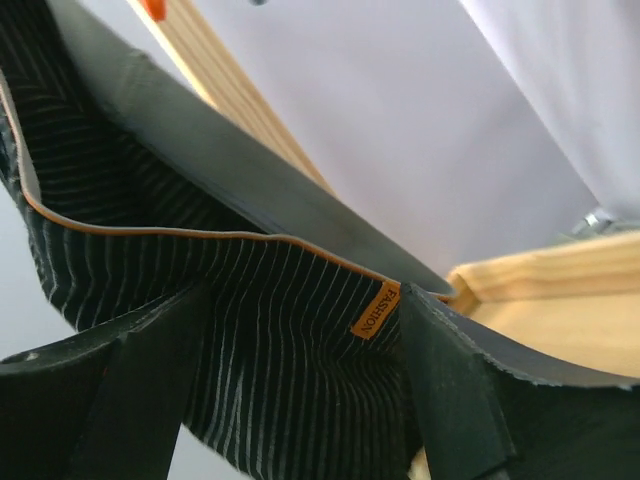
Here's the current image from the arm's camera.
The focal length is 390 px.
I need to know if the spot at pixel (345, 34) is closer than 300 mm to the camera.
No
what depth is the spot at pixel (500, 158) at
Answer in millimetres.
480 mm
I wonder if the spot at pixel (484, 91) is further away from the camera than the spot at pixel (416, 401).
Yes
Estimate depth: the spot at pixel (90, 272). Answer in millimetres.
115 mm
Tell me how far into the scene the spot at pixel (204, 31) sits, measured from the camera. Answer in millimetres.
373 mm
